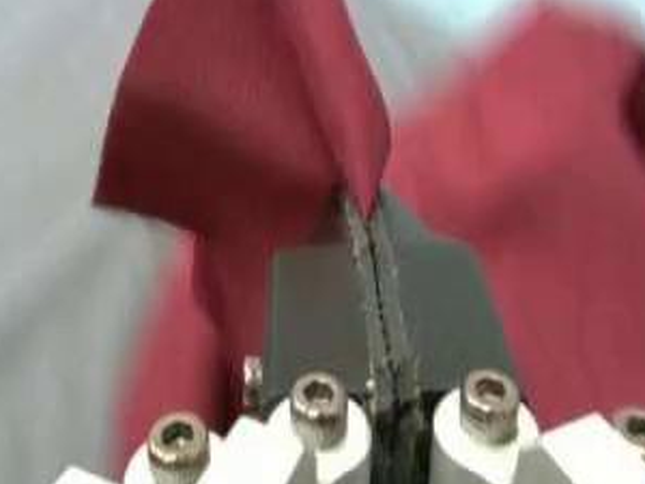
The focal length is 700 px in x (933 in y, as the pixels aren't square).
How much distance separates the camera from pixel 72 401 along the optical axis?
34.7 centimetres

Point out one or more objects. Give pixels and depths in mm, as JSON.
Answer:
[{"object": "red garment", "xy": [244, 89], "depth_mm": 143}]

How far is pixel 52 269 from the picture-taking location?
0.39 m

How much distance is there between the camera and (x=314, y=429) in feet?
0.29

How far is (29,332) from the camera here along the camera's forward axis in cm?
36.7

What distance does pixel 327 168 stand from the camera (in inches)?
5.61

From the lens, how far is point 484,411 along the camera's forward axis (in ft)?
0.30

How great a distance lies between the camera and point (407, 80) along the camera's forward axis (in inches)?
20.22
